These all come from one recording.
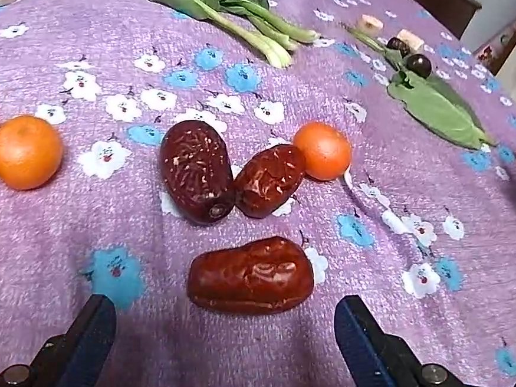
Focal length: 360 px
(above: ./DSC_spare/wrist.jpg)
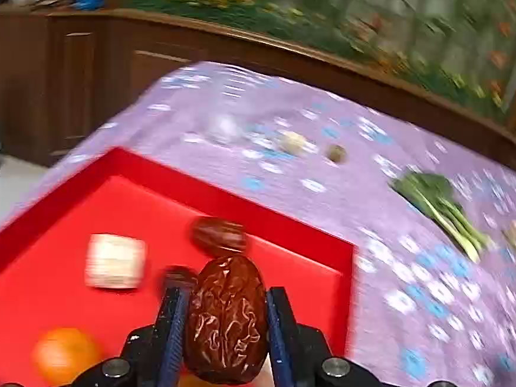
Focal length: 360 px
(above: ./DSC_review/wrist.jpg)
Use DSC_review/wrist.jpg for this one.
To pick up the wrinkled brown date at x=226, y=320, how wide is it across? approximately 2.5 centimetres
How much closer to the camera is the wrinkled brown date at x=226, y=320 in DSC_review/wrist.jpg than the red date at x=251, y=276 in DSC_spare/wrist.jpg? 2.3 centimetres
